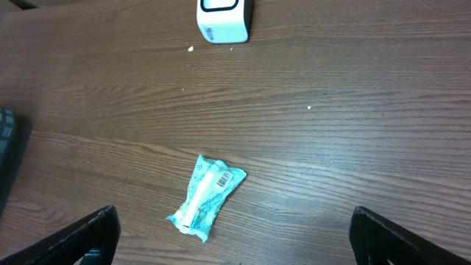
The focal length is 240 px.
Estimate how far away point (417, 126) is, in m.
0.33
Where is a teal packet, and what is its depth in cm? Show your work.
Position in the image: (216, 179)
Edge pixels: (187, 233), (224, 163)
Apparent size = √((224 − 187)² + (233 − 163)²) = 79 px
True size ≈ 11.9 cm
Distance from the camera = focal length × true size / apparent size = 240 × 11.9 / 79 = 36.2 cm
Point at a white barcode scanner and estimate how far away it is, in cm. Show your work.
Position in the image: (223, 15)
Edge pixels: (197, 21), (250, 21)
Apparent size = 250 − 197 = 53 px
True size ≈ 9.5 cm
Distance from the camera = focal length × true size / apparent size = 240 × 9.5 / 53 = 43.0 cm
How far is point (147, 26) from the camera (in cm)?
55.1
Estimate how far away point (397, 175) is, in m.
0.32
